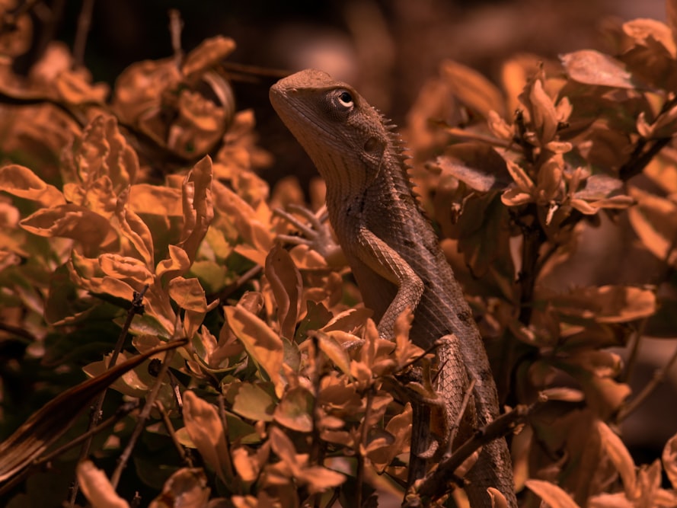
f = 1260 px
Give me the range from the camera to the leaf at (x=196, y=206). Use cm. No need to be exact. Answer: 26 cm
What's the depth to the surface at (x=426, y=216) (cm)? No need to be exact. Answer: 32 cm
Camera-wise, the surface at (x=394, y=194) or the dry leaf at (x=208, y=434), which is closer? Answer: The dry leaf at (x=208, y=434)
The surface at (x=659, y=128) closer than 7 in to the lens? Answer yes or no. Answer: No
